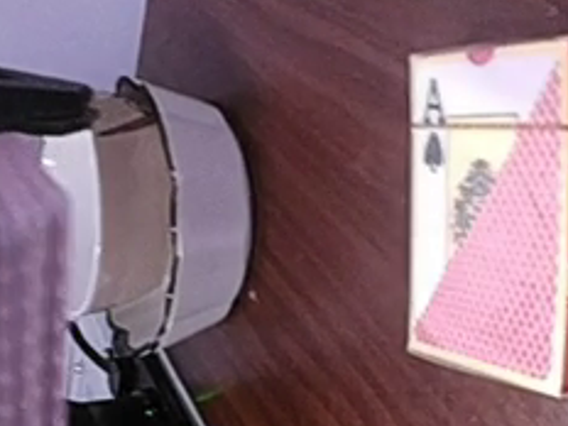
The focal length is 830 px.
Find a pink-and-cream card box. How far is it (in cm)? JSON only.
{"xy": [512, 118], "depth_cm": 20.8}
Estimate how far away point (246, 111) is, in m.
0.39
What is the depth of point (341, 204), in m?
0.32
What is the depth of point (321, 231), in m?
0.34
